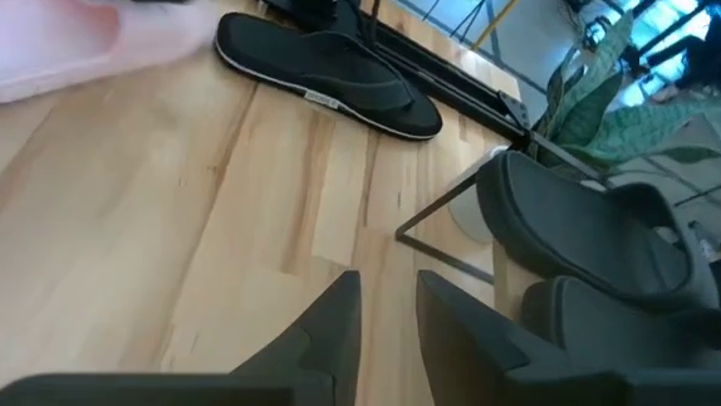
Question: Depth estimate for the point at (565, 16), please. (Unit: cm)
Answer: 409.3 cm.

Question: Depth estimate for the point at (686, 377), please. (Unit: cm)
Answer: 3.6 cm.

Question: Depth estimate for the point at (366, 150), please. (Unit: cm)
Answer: 47.4 cm.

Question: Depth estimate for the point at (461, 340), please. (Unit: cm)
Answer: 7.6 cm.

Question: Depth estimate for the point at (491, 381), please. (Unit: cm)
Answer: 6.5 cm.

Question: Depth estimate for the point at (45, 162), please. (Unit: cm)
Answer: 29.6 cm.

